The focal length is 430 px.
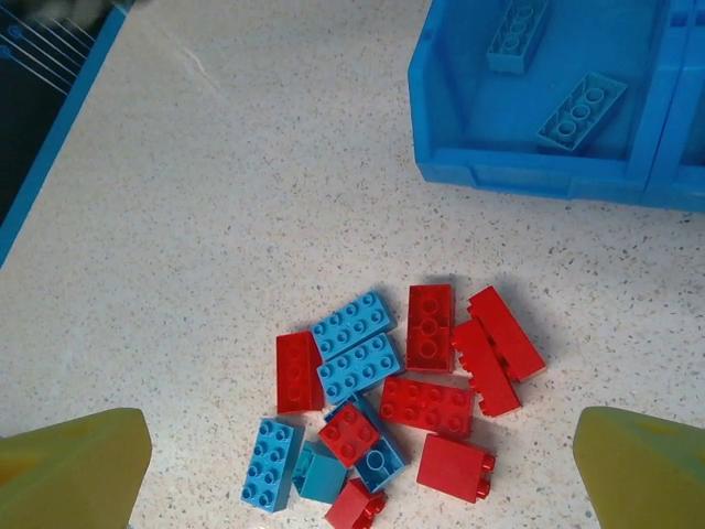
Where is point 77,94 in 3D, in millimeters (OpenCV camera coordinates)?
(-454, -287, 701)

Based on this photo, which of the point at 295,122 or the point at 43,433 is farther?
the point at 295,122

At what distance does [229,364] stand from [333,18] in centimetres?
40.8

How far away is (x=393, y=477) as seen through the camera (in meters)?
0.304

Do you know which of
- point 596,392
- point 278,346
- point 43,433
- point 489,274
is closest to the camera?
point 43,433

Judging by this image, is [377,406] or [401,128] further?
[401,128]

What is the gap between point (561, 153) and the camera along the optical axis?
0.325 meters

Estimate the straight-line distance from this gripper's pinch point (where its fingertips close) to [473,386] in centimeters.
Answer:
21.4

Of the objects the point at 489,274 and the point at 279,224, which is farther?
the point at 279,224

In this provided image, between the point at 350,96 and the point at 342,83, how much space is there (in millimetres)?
24

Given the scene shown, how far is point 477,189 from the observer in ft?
1.117

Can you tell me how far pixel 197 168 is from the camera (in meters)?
0.514

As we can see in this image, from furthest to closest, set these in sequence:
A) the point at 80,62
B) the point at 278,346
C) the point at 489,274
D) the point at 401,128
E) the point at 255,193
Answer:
1. the point at 80,62
2. the point at 255,193
3. the point at 401,128
4. the point at 278,346
5. the point at 489,274

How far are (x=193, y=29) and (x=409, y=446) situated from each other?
0.629 meters

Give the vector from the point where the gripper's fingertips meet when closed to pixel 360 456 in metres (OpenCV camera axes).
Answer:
(0.003, 0.093, 0.200)

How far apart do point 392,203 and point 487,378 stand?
178 millimetres

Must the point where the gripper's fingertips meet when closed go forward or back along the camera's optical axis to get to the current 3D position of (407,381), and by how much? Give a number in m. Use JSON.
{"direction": "forward", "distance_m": 0.220}

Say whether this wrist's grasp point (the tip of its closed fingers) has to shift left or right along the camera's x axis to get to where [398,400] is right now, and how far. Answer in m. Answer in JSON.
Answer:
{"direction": "right", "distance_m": 0.030}

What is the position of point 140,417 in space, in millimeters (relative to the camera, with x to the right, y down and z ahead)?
(-45, 31, 90)

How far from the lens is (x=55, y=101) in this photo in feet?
2.339

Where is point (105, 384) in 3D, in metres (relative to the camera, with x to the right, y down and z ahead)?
(-0.268, 0.124, 0.460)

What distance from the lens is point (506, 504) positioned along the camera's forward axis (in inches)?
11.07

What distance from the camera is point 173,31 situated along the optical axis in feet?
2.093

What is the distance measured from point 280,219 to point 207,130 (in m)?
0.186

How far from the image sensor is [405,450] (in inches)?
12.45

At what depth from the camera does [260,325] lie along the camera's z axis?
1.327ft

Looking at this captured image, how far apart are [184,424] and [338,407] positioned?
17.1 centimetres
